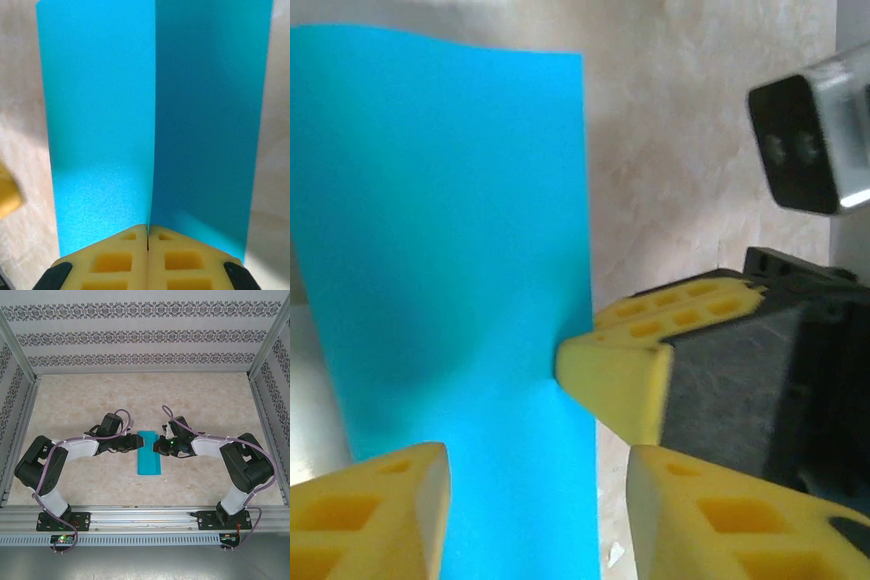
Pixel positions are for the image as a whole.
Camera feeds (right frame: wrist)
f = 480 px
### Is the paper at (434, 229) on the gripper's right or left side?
Left

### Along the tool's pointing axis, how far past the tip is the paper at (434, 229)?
1.6 inches

